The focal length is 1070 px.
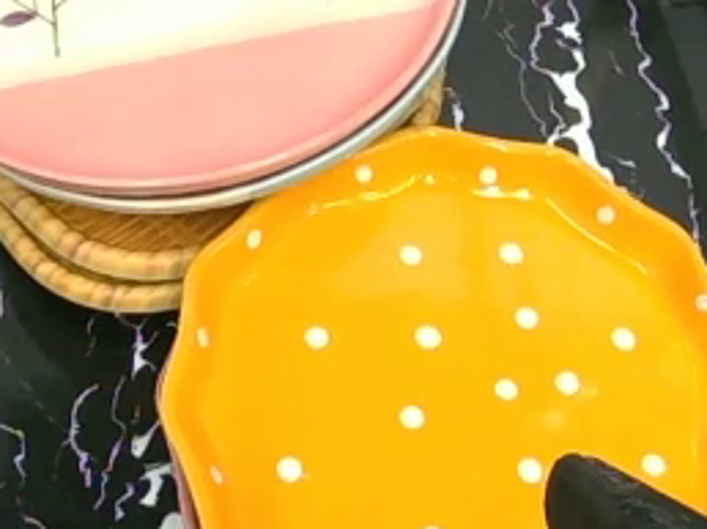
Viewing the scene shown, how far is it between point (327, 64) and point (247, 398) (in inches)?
4.54

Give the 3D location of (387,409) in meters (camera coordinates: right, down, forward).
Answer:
(0.011, 0.048, 0.355)

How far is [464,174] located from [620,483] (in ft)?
0.88

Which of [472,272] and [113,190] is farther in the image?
[472,272]

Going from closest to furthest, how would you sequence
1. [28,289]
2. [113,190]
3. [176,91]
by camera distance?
[113,190] < [176,91] < [28,289]

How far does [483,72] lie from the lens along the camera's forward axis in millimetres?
489

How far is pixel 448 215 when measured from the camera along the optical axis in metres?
0.39

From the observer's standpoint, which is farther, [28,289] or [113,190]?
[28,289]

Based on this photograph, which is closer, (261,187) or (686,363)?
(261,187)

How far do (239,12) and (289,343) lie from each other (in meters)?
0.12

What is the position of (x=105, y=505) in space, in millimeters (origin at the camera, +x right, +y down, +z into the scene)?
(-91, 88, 381)

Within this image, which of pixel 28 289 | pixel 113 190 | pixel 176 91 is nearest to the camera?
pixel 113 190

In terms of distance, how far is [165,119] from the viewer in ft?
1.17

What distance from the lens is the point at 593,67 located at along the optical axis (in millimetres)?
494

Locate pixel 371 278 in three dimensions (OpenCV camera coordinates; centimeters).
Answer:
(0.6, 0.5, 37.6)

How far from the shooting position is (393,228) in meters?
0.39

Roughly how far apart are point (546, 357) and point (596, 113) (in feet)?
0.50

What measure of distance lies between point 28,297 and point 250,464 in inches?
5.43

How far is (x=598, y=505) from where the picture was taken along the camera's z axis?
0.436 feet

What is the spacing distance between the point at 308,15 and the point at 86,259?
11.8 cm

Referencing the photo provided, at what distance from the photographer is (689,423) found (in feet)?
1.19

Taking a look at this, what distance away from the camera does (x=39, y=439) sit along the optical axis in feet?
1.28

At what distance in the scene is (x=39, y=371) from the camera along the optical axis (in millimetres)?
406
